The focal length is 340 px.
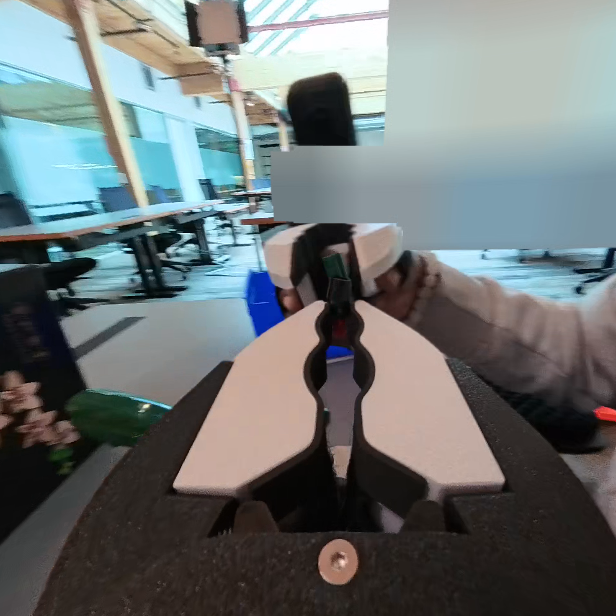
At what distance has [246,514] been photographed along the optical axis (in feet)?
0.19

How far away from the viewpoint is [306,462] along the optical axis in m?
0.07

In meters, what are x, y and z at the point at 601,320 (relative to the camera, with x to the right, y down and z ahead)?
(0.293, 0.014, 0.307)

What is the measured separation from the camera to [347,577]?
48 millimetres

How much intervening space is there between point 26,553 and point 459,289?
0.41 m

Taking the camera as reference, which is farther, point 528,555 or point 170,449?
point 170,449

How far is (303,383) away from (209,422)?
0.02 m

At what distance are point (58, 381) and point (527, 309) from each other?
0.45 metres

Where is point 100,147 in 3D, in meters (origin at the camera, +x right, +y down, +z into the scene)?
(-2.971, -2.288, 5.435)

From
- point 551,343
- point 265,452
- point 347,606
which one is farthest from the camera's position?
point 551,343

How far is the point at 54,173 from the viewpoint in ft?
16.44

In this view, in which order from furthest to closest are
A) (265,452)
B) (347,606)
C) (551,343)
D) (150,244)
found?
(150,244)
(551,343)
(265,452)
(347,606)

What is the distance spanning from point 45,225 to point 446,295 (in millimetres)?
3121

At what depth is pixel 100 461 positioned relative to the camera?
34.6 cm

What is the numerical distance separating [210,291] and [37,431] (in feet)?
10.47

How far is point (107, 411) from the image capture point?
0.18 m

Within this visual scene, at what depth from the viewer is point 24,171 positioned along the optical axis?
4746mm

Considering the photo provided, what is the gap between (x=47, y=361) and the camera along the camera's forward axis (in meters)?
0.32

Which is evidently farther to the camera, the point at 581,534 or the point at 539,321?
the point at 539,321

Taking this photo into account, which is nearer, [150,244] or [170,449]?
[170,449]

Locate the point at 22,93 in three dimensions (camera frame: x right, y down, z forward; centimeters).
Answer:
(-347.6, -260.9, 474.9)

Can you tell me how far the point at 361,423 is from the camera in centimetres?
7.4

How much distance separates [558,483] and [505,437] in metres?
0.01
